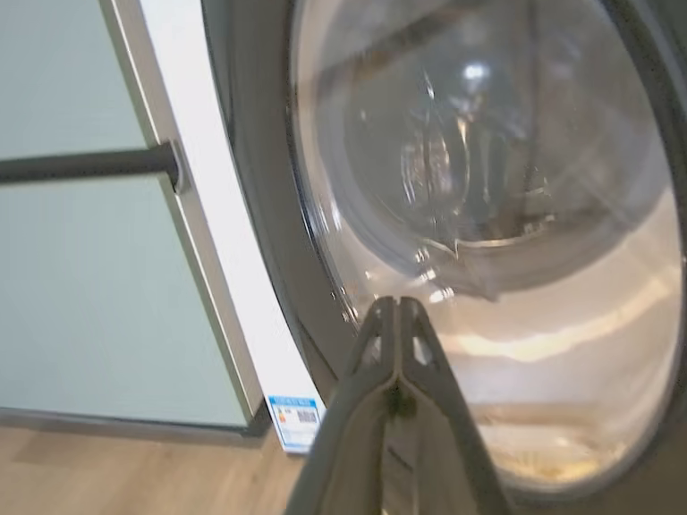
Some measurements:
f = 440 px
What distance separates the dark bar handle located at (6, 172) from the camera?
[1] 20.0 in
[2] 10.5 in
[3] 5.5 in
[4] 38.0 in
[1] 20.0 in

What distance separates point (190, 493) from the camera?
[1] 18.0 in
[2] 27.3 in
[2] 27.3 in

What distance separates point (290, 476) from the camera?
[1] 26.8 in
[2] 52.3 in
[1] 26.8 in

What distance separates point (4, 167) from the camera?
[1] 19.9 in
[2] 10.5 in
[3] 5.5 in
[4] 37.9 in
[1] 19.9 in

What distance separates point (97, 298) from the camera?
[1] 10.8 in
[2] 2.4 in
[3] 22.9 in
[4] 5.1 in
[3] 22.9 in

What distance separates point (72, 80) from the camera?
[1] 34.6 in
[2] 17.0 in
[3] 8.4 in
[2] 17.0 in

